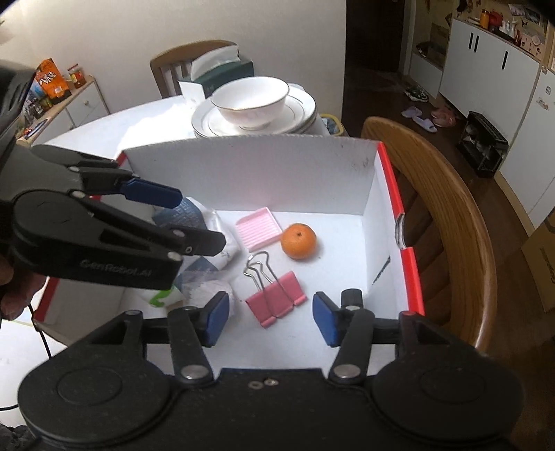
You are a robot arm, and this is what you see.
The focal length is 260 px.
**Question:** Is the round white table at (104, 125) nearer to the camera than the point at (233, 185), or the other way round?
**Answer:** the point at (233, 185)

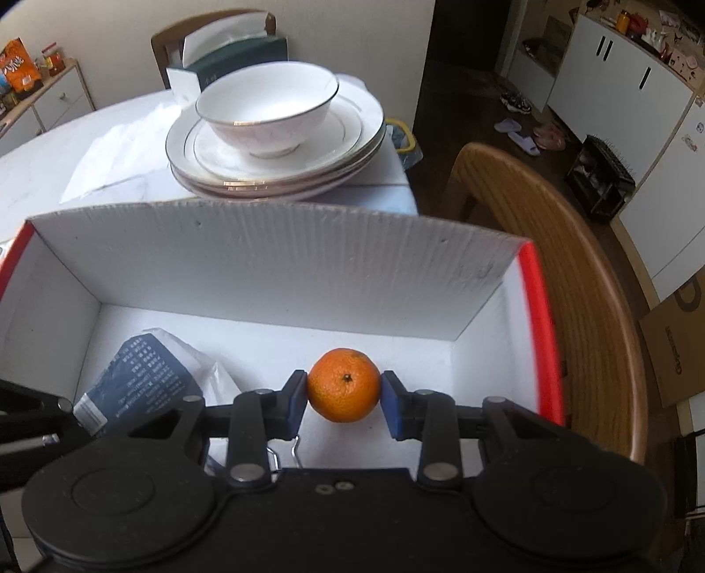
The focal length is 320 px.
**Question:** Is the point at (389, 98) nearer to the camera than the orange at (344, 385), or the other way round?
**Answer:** the orange at (344, 385)

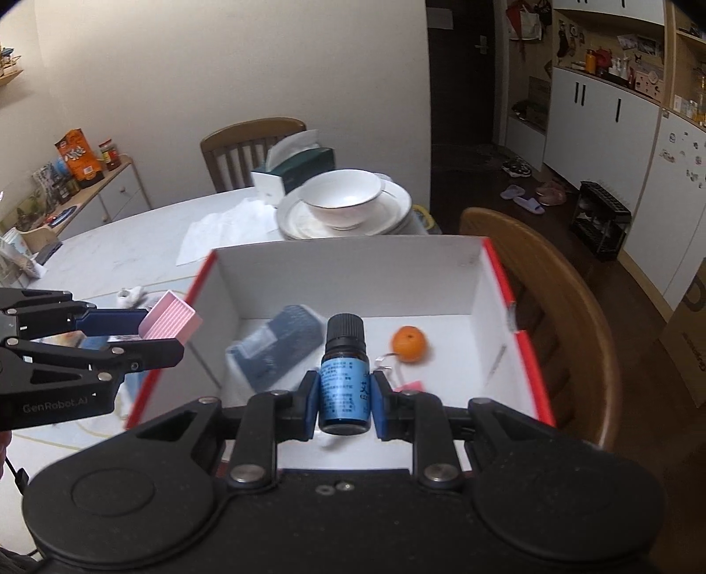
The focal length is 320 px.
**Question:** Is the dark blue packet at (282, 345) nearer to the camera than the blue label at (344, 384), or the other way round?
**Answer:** the blue label

